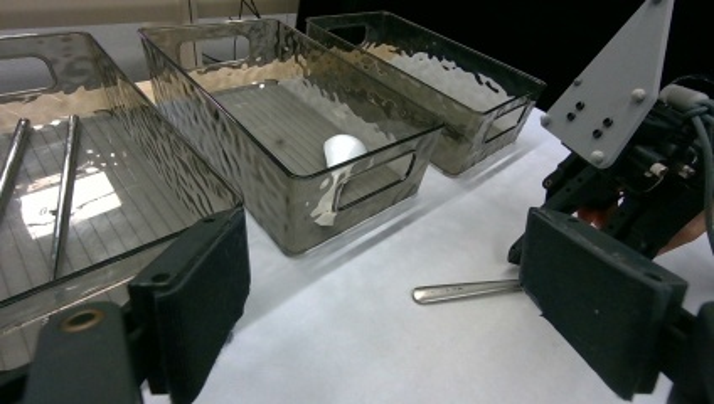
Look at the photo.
How do pixel (270, 115) and pixel (450, 374) compare, which is closer to the camera? Tell me briefly. The nearer one is pixel (450, 374).
How much greater is the camera distance to pixel (438, 133) than to pixel (298, 329)? Answer in mm. Tell me briefly. 70 mm.
What distance is pixel (564, 111) from the camera at? Answer in mm. Tell me briefly. Maybe 221 mm.
